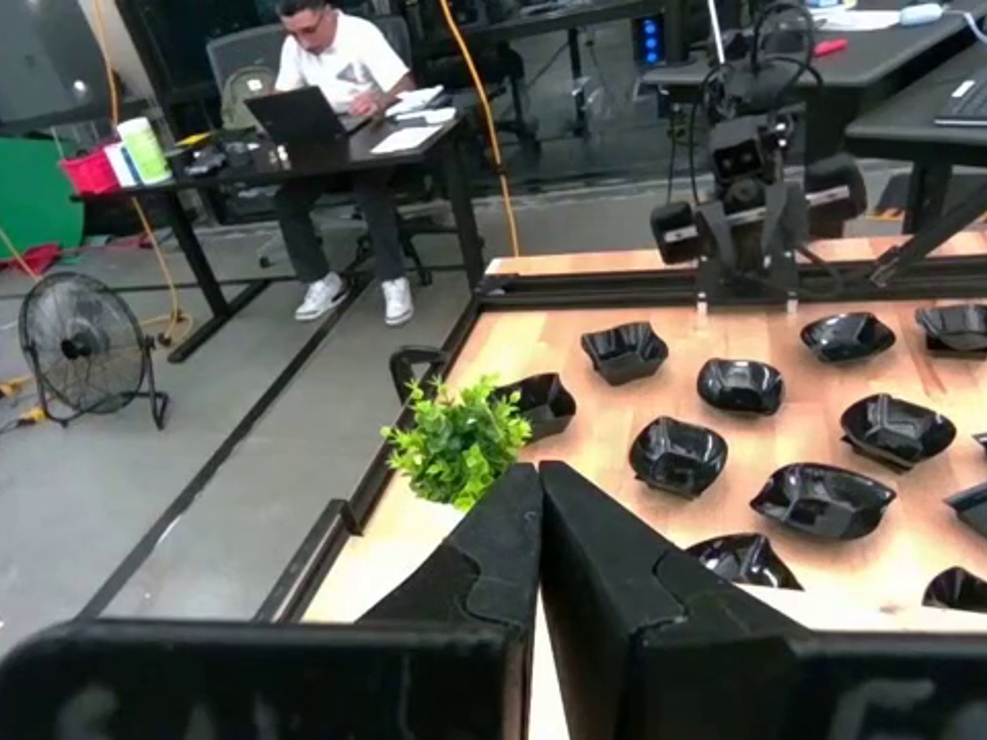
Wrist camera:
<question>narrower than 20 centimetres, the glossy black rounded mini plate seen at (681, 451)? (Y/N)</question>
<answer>Y.</answer>
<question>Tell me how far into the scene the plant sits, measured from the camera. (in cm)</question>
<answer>54.6</answer>
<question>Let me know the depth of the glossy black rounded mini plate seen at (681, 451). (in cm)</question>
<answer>59.9</answer>
